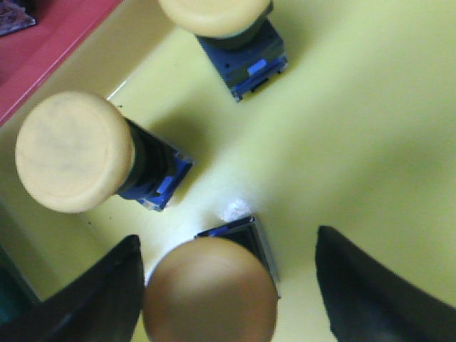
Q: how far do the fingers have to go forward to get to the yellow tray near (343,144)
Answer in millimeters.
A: approximately 64 millimetres
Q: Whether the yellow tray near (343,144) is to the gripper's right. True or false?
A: true
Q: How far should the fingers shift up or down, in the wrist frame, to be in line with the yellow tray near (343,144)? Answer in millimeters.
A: 20 millimetres up
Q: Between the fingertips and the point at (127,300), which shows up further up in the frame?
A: the fingertips
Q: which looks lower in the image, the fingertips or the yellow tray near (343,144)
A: the fingertips
